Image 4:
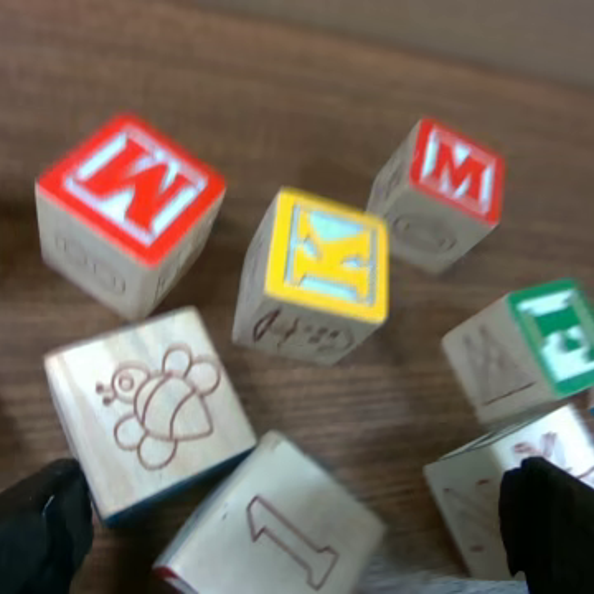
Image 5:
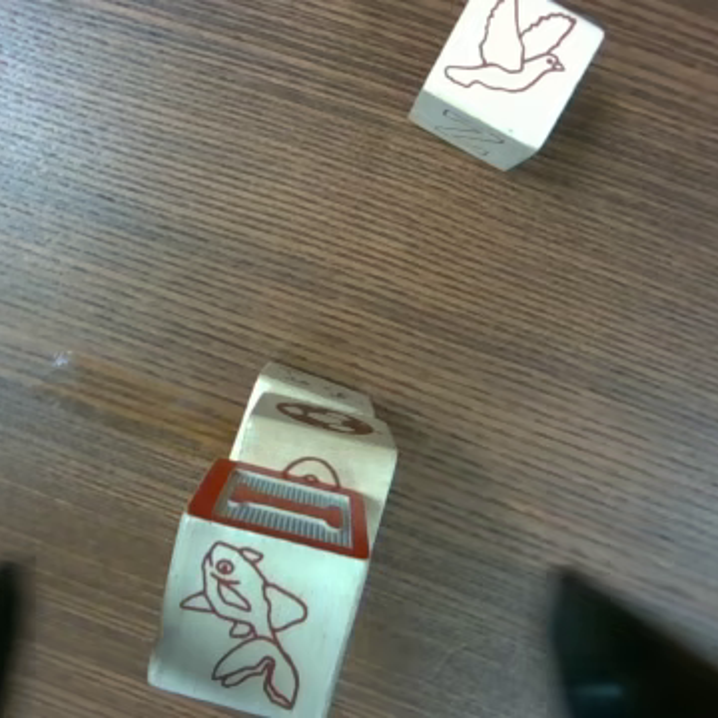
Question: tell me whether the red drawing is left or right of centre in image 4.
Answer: left

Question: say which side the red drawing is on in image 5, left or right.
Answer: left

